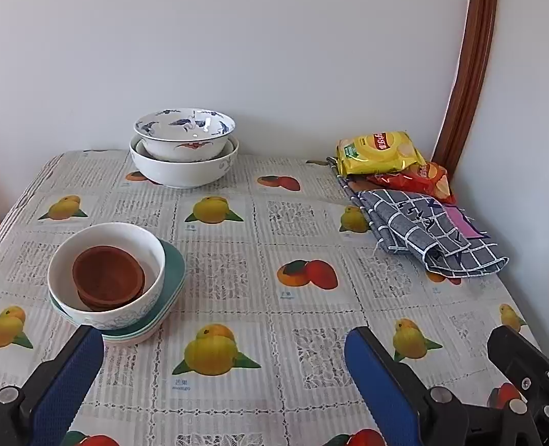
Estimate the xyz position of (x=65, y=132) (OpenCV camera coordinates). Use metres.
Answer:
(-0.450, -0.212, 0.561)

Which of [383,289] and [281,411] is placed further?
[383,289]

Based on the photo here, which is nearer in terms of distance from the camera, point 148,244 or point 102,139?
point 148,244

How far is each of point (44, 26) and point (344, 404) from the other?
809 millimetres

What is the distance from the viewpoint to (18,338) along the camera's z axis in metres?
0.240

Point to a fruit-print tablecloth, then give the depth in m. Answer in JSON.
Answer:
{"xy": [230, 276], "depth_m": 0.389}

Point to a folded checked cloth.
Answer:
(429, 230)

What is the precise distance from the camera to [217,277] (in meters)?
0.383

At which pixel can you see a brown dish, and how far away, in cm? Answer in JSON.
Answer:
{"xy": [108, 276], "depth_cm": 27.9}

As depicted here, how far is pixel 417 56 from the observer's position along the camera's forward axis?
637 millimetres

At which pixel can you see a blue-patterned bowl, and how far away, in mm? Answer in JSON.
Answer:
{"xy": [185, 133], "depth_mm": 596}

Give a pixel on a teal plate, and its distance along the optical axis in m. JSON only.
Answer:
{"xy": [174, 268], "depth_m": 0.325}

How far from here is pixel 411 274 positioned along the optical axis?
45.5cm

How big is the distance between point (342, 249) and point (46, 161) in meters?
0.663

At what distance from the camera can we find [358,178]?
0.663 m

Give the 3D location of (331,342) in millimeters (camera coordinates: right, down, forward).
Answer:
(68, 134, 338)

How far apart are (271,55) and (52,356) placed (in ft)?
2.085

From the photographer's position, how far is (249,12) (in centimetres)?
52.4

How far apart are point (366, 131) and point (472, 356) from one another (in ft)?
1.825

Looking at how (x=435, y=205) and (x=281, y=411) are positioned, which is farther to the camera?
(x=435, y=205)

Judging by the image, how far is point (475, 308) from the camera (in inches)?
16.61

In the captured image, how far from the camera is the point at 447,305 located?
41.7cm

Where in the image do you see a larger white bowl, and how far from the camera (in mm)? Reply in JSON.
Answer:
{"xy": [185, 171], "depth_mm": 476}
